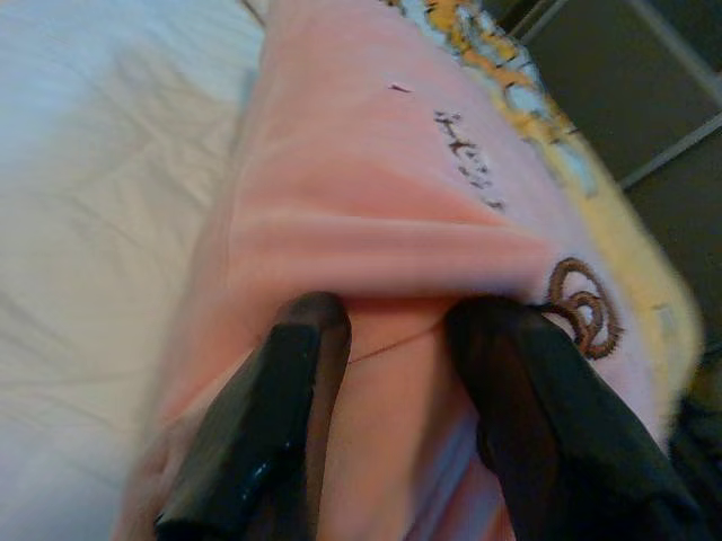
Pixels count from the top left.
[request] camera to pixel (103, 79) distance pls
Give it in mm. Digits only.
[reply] 299
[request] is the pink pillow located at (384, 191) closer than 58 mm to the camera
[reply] no
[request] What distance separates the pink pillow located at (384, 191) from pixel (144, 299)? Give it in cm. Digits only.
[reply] 16.9
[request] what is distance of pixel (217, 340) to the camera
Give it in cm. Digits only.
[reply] 10.9
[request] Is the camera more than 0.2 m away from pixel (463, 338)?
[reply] no
